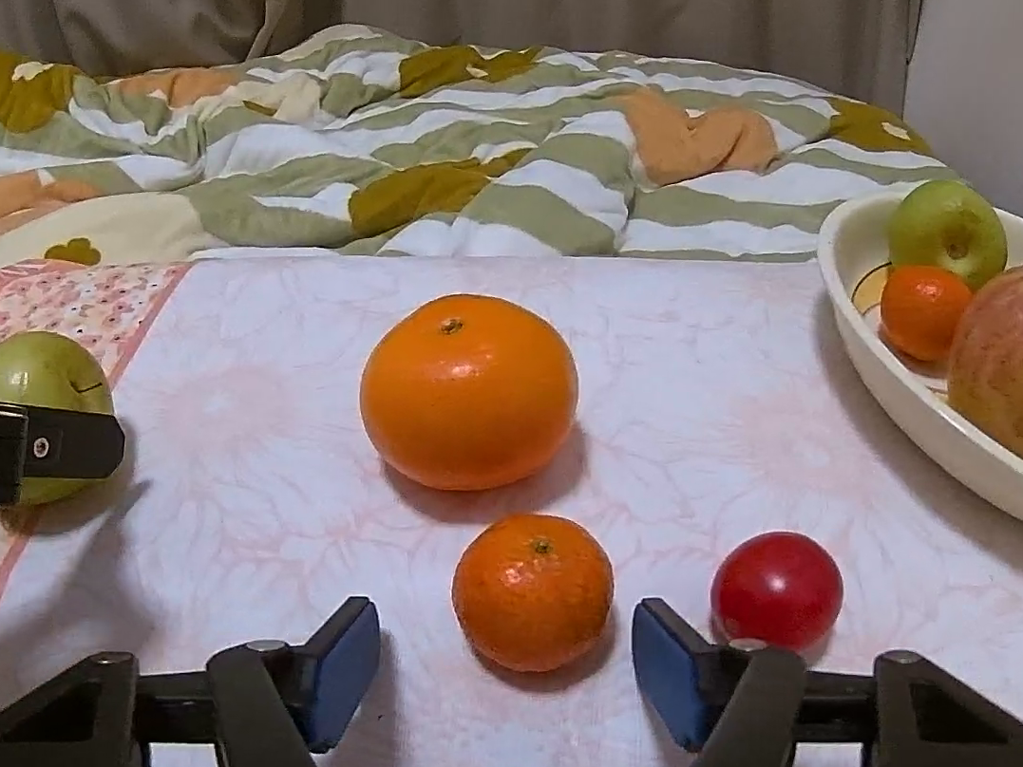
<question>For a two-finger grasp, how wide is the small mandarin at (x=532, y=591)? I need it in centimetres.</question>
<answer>3.6 centimetres</answer>
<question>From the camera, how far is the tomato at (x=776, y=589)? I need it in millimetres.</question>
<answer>149 millimetres</answer>
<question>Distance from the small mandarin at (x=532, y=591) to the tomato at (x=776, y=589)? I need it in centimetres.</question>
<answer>5.5 centimetres</answer>
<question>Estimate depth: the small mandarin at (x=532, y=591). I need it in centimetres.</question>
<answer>14.7 centimetres</answer>
